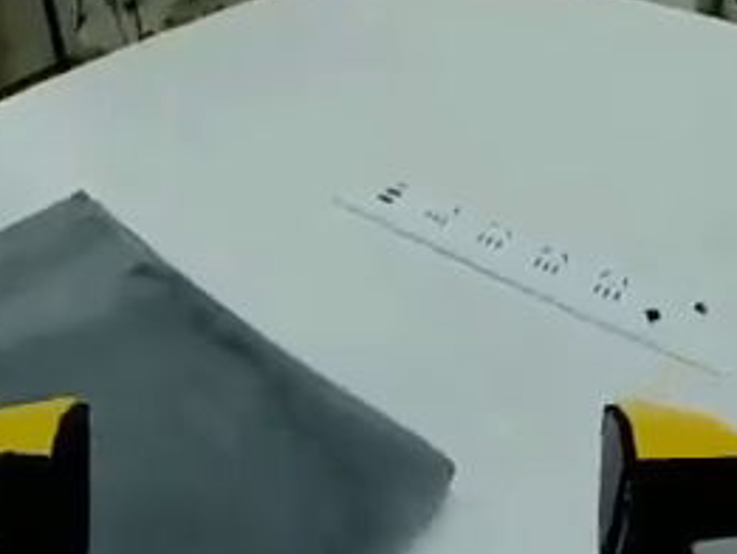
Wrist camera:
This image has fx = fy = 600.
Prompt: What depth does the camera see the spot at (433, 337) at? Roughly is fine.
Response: Around 33 cm

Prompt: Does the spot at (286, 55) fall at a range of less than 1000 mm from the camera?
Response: Yes

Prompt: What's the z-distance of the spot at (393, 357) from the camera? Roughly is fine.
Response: Around 32 cm

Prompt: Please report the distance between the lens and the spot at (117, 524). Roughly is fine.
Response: Around 25 cm

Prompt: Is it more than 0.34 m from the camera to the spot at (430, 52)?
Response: Yes

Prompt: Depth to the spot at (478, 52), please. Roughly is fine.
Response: Around 62 cm

